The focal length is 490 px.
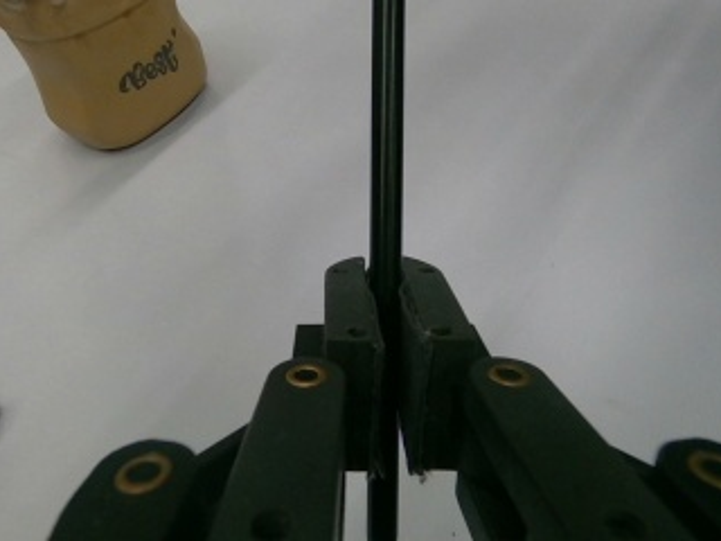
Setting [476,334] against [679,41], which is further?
[679,41]

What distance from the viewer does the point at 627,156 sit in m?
0.213

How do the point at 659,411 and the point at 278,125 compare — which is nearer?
the point at 659,411

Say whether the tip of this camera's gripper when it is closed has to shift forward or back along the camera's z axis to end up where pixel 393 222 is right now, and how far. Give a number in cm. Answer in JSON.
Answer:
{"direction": "back", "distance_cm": 2.4}

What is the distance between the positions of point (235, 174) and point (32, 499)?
0.491ft

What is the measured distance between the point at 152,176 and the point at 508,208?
0.165 m

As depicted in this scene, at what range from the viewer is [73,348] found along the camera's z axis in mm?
183

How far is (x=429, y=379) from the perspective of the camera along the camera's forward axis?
7.8 centimetres

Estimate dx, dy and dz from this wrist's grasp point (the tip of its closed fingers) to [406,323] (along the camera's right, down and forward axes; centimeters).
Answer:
(0.6, 0.2, -2.7)

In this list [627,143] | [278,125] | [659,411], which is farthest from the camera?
[278,125]

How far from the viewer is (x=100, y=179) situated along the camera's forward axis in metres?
0.234

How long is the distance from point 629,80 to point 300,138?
0.159 m

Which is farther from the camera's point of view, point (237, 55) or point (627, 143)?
point (237, 55)

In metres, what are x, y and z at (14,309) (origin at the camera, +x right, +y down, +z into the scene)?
(-0.145, 0.017, 0.195)

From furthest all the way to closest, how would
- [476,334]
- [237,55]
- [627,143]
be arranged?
[237,55] > [627,143] > [476,334]

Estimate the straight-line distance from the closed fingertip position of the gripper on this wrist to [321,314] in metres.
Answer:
0.072

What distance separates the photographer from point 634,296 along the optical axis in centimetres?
17.7

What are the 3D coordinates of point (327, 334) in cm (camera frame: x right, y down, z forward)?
(-0.5, 1.0, 7.8)

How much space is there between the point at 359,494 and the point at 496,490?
0.084 meters

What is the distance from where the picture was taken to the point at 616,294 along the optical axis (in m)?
0.178

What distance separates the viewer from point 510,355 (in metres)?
0.168

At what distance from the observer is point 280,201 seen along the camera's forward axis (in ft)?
0.706

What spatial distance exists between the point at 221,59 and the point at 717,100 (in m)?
0.250

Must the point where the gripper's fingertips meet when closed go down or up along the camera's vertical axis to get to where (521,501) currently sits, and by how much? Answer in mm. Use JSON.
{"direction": "down", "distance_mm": 19}

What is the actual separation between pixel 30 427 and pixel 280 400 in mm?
153

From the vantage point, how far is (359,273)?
0.319ft

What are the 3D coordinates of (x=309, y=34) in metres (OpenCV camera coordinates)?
(-0.030, -0.138, 0.285)
